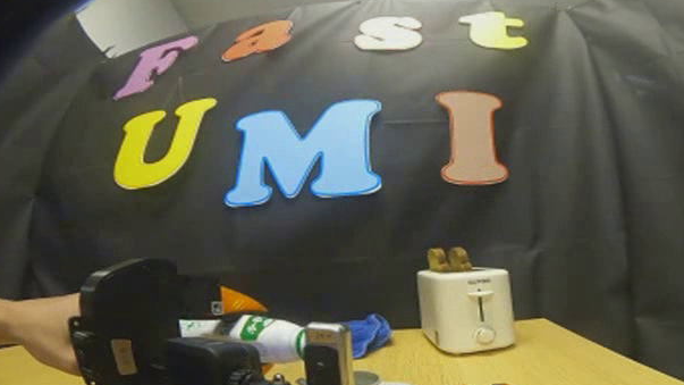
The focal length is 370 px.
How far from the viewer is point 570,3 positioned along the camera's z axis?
103.2cm

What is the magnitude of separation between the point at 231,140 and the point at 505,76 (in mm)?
719

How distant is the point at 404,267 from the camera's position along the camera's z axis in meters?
0.738

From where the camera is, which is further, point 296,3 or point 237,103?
point 296,3

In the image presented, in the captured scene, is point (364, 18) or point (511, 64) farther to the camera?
point (364, 18)

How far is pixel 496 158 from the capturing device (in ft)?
2.509

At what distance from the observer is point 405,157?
2.587 feet

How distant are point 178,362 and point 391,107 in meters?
0.773

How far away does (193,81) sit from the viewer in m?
1.046

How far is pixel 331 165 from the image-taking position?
31.83 inches

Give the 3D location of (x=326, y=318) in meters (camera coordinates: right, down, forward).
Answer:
(-0.046, 0.305, 0.752)

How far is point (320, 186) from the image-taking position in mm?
797

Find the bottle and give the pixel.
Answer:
(254,334)

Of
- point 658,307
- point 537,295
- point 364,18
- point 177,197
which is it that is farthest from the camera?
point 364,18

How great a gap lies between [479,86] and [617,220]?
0.503 m

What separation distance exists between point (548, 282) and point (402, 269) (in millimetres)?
324

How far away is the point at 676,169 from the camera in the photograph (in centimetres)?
44.8

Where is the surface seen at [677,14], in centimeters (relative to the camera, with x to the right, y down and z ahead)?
(65.1, -51.9, 45.3)
